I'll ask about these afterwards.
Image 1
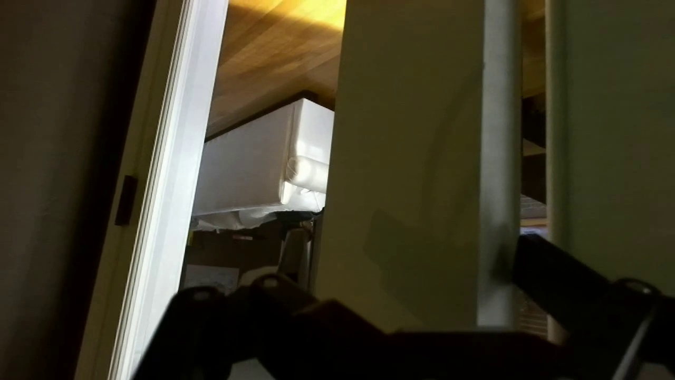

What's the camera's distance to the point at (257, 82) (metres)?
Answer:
3.01
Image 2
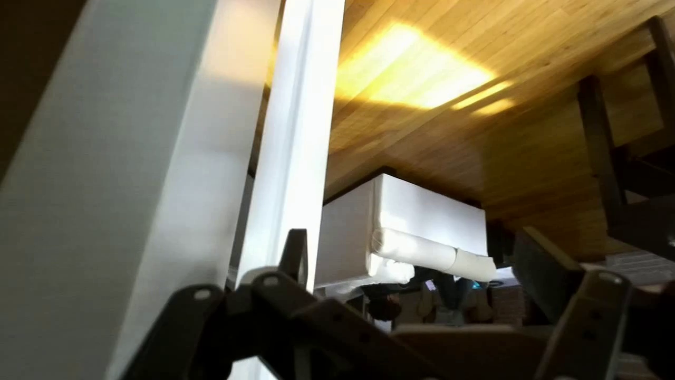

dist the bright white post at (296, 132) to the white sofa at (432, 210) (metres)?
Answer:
2.40
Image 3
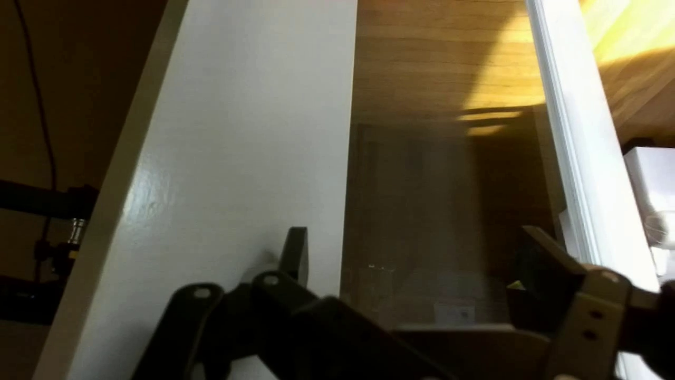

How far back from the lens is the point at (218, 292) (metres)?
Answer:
0.11
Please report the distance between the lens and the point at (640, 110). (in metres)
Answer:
2.31
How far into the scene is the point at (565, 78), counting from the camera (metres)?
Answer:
0.93
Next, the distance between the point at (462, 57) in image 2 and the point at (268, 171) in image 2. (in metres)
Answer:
1.35
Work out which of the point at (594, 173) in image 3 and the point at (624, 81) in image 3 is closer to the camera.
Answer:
point at (594, 173) in image 3
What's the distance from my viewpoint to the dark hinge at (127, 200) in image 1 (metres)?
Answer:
0.82
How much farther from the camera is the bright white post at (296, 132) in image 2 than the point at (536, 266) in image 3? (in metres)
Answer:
0.90
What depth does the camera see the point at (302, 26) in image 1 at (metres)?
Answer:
2.22
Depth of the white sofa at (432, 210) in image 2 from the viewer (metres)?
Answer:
3.24
